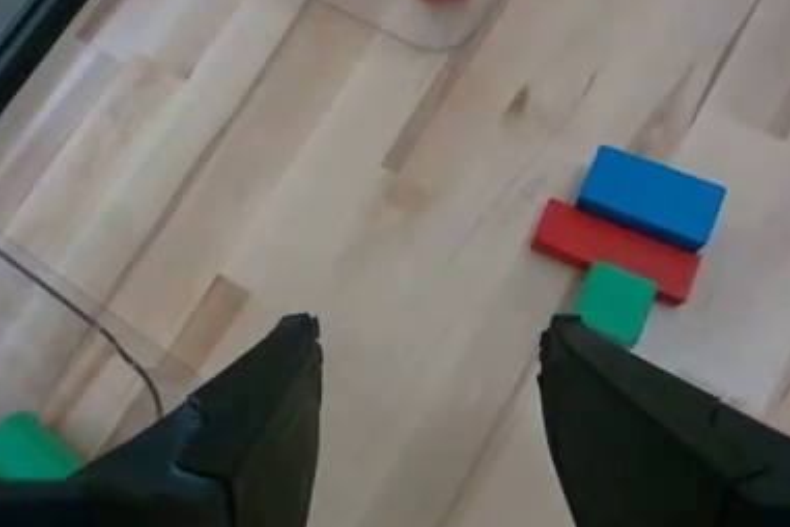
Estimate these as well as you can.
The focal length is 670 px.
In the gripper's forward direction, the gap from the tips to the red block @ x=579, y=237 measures 8 in.
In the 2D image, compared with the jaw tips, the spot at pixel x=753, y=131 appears higher.
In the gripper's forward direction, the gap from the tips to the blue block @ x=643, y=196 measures 8 in.
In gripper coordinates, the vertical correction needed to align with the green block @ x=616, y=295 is 3 in down.
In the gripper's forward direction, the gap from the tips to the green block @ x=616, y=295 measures 7 in.
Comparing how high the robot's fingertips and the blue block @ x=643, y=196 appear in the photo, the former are lower.
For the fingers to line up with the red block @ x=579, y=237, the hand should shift 4 in to the right.
